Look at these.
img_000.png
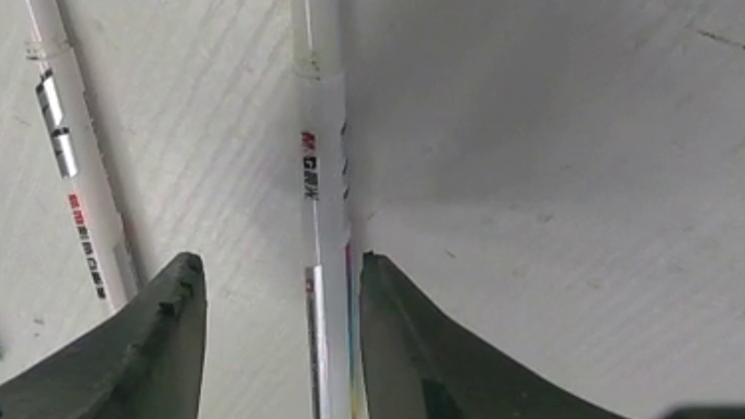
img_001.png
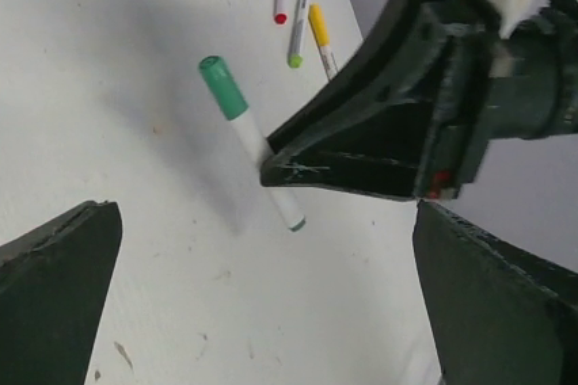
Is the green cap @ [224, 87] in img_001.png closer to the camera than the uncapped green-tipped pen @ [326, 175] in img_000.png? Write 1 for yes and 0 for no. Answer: 0
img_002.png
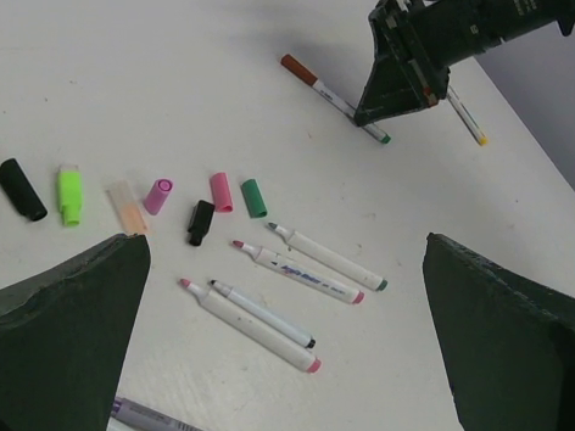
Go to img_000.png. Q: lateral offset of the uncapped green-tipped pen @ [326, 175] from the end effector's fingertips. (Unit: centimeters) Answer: Right: 0.9 centimeters.
